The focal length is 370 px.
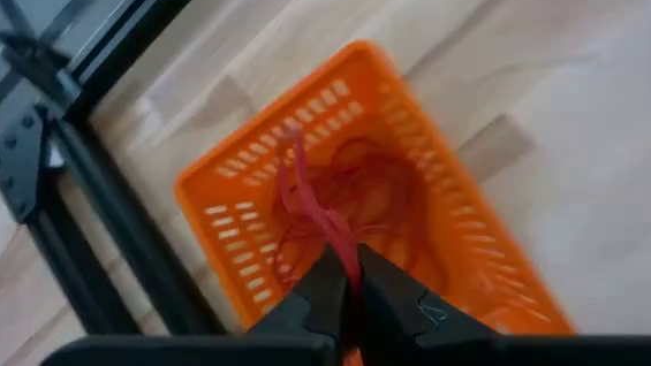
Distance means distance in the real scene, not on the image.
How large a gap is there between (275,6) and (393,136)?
109mm

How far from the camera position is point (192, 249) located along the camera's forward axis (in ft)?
0.77

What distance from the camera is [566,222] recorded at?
18.3 centimetres

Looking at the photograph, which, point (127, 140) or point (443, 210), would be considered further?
point (127, 140)

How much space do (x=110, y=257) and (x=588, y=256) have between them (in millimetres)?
283

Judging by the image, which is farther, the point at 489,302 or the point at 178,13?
the point at 178,13

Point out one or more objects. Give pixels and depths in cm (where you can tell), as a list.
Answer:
- orange basket (207, 190): 18.5 cm
- red rubber band (311, 207)

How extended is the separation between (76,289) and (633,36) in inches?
13.45

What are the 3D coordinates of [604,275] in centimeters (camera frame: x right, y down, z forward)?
(13.2, 4.4, 17.8)

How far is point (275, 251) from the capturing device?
20.8cm

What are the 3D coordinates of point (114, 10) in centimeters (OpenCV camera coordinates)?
(-13.7, -11.1, 23.9)

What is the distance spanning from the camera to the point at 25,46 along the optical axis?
0.24m

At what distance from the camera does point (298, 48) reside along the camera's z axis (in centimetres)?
22.3

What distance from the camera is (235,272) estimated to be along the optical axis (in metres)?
0.17

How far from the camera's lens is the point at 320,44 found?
0.22m

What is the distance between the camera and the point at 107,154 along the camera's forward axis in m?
0.25

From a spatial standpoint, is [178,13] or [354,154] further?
[178,13]

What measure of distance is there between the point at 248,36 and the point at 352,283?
19.2 cm
